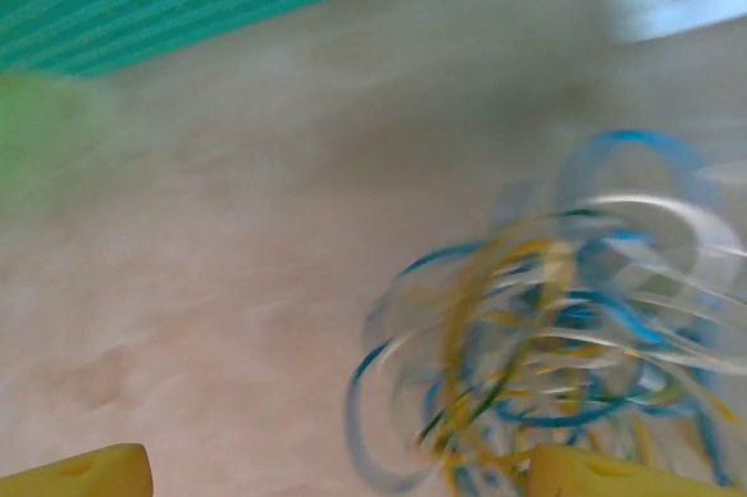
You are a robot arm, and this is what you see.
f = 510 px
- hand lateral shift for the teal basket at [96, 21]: left by 8.4cm
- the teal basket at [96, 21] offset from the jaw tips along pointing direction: 12.8cm
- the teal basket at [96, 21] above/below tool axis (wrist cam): up by 7.8cm
